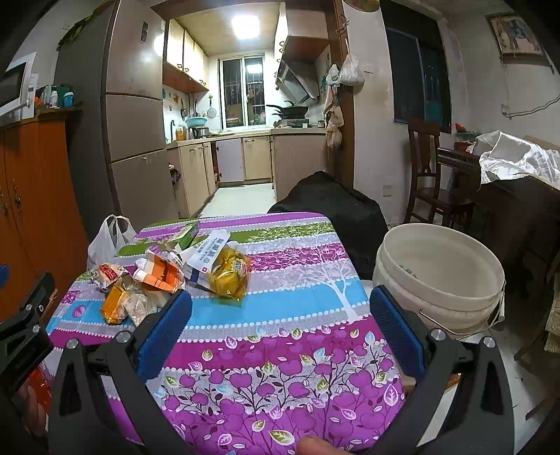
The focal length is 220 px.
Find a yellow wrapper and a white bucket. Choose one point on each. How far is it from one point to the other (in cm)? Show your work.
Yellow wrapper: at (228, 278), depth ≈ 32.0 cm
White bucket: at (436, 271), depth ≈ 39.6 cm
Offset in the image plane ≈ 44.0 cm
Depth offset = 39.6 - 32.0 = 7.6 cm
Straight-line distance = sqrt(offset in the image plane^2 + depth offset^2) = sqrt(44.0^2 + 7.6^2) = 44.7 cm
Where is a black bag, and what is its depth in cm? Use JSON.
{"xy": [356, 218], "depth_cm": 121.9}
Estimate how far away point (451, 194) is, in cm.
120.1
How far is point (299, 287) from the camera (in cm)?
34.4
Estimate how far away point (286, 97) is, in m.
3.075
